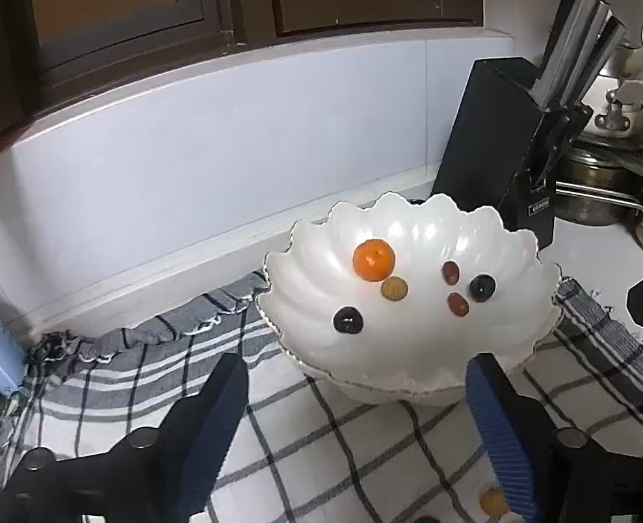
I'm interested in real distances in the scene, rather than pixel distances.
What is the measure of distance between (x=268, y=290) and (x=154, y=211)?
16.4 cm

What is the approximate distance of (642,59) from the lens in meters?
0.313

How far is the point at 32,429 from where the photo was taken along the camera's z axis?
0.319 meters

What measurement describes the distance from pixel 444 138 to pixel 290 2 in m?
0.292

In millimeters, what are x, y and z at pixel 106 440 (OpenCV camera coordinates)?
(-209, 170, 316)

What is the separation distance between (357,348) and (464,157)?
262 mm

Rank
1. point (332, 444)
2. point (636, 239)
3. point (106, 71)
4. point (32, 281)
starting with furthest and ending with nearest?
point (636, 239) > point (106, 71) > point (32, 281) > point (332, 444)

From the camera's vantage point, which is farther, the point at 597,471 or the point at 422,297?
the point at 422,297

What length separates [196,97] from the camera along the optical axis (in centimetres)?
37.2

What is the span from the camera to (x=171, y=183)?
40.7cm

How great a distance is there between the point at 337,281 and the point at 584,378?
27.9cm

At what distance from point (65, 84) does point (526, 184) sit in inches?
22.58

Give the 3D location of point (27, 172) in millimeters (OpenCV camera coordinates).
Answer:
(-303, -88, 320)

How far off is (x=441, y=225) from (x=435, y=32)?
0.284 metres

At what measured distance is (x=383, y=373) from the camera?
342 millimetres

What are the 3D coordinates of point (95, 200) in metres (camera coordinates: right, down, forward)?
(-0.241, -0.063, 0.374)

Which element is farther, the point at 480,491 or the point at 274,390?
the point at 274,390

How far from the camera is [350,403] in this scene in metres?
0.330

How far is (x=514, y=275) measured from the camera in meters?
0.381

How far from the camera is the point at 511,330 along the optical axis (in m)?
0.341

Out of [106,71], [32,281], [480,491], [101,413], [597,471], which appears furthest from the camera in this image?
[106,71]

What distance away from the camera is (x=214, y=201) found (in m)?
0.444

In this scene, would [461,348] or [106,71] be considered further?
[106,71]
